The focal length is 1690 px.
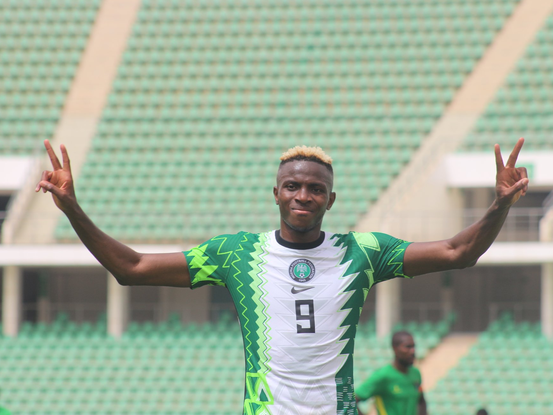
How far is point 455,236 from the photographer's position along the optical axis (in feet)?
19.2

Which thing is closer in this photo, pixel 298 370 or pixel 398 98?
pixel 298 370

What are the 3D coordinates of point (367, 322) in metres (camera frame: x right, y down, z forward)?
(1.87, 2.37, 34.76)

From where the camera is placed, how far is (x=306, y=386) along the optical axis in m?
5.63

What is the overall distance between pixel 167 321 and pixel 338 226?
4.38 meters

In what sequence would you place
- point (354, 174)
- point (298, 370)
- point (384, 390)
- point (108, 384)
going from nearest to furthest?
point (298, 370)
point (384, 390)
point (108, 384)
point (354, 174)

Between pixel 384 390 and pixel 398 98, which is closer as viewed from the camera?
pixel 384 390

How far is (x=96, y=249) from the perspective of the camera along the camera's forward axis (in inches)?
225

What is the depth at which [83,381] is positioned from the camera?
3144 cm

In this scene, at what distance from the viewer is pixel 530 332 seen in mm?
32648

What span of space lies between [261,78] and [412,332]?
31.4 feet

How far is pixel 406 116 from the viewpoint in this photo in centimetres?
3840

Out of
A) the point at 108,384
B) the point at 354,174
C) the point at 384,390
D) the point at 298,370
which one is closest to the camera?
the point at 298,370

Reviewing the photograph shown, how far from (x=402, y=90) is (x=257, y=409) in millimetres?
33854

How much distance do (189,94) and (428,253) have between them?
114ft

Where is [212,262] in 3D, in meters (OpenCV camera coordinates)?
(-0.23, 0.20, 6.02)

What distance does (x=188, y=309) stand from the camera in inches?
1451

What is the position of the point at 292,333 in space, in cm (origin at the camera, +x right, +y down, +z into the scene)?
(5, 42, 569)

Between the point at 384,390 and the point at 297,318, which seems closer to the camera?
the point at 297,318

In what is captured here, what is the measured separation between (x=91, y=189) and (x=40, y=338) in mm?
4208

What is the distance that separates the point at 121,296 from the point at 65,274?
17.3ft

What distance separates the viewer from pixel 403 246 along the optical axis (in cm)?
599

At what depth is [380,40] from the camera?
41.1 metres
